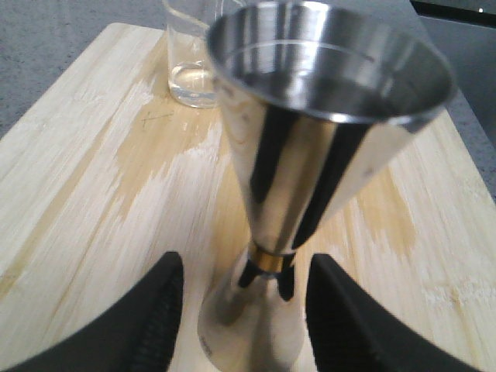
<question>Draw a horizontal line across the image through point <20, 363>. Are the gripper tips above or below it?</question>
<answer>above</answer>
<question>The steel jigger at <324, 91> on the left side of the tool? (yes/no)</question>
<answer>no</answer>
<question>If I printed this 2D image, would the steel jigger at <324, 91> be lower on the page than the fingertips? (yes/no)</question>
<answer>no</answer>
